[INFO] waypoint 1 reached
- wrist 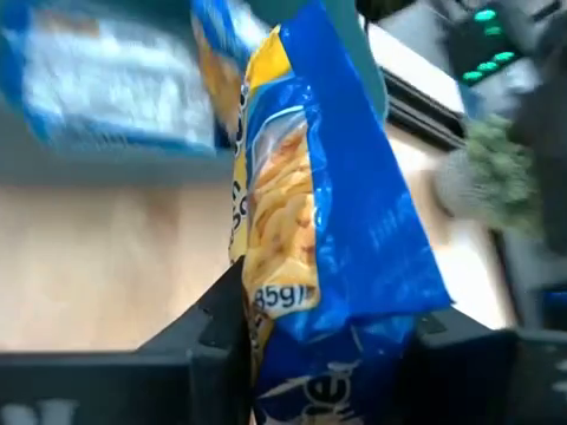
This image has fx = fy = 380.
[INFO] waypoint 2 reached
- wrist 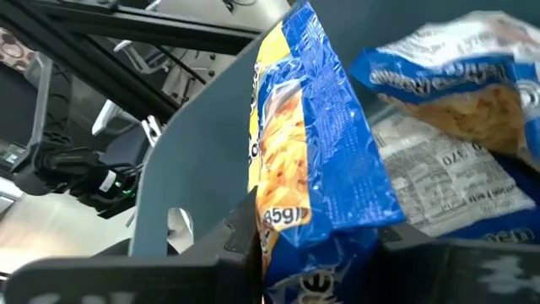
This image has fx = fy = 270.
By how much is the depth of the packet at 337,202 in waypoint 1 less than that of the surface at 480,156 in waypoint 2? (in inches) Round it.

3

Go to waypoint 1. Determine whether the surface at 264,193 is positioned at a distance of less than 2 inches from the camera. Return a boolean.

False

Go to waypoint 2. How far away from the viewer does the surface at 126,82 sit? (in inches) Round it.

11

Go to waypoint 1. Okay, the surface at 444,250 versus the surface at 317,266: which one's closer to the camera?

surface at 317,266

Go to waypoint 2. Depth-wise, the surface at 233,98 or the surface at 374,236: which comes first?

surface at 374,236

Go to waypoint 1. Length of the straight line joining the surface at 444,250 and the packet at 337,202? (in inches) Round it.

19

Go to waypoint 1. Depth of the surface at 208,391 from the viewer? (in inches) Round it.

2

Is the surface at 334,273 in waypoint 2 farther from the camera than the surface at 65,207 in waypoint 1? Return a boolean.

False

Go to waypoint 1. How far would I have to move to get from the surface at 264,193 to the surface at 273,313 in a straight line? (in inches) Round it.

1

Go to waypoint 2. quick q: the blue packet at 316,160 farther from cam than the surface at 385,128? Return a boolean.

False

